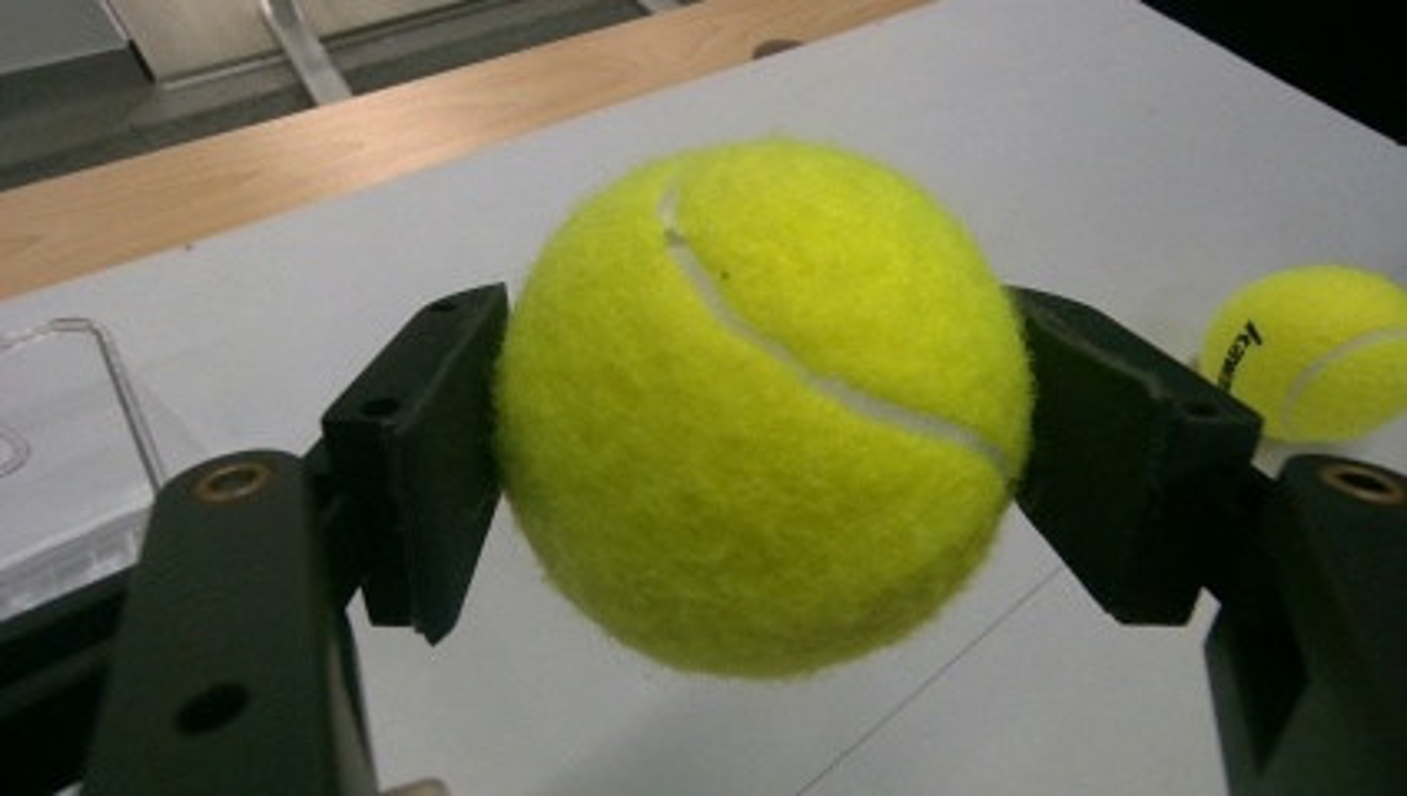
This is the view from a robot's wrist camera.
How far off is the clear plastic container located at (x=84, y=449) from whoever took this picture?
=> 24 cm
